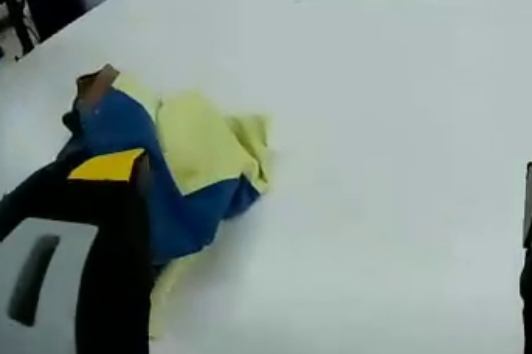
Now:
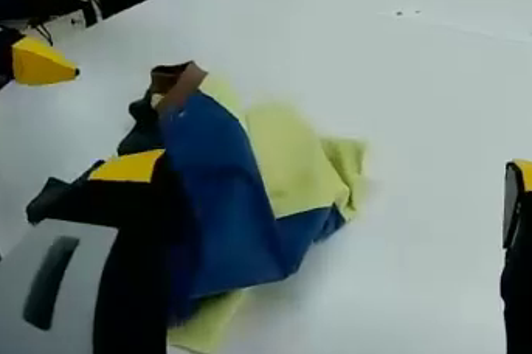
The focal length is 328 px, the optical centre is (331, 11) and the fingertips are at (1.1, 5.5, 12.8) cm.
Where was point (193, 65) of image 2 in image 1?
[108, 67]
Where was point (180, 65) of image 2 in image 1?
[99, 70]
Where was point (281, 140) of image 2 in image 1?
[188, 122]
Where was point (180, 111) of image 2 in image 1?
[96, 109]
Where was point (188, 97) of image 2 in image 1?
[102, 95]
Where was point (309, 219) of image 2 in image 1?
[216, 193]
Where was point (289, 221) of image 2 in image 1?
[197, 196]
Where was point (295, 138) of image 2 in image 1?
[201, 119]
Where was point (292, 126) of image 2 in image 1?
[198, 108]
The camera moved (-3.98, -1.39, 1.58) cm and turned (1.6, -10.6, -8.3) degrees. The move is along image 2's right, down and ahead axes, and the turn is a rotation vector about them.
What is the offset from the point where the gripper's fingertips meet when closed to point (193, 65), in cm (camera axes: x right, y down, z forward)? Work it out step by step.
Match in image 1: (108, 67)
Lens distortion: too large to triangulate
Depth by eye ≈ 24.9 cm
Right of the camera ≈ -11.4 cm
Down from the camera ≈ 4.4 cm
Offset = (right, down, depth) - fingertips = (-11.4, 4.4, 24.9) - (1.1, 5.5, 12.8) = (-12.5, -1.1, 12.1) cm
Between the fingers? no
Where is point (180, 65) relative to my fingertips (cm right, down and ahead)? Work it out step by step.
Match in image 1: (99, 70)
Lens distortion: noticeable, but triangulation still works here
Corrected for the turn = (99, 70) rotated by (-1.6, 10.6, 8.3) degrees = (174, 46)
Parallax in y = 46 - 65 = -19 px
Pixels from centre = 46 - 11 = 35 px
Depth = (focal length × move down - pixels from centre × move ahead) / parallax = (328 × (-1.39) - 35 × 1.58) / (-19) = (-455.92 - 55.3) / (-19) = -511.22 / (-19) = 26.9 cm
Right of the camera ≈ -13.5 cm
Down from the camera ≈ 4.9 cm
Offset = (right, down, depth) - fingertips = (-13.5, 4.9, 26.9) - (1.1, 5.5, 12.8) = (-14.6, -0.6, 14.1) cm
Between the fingers? no
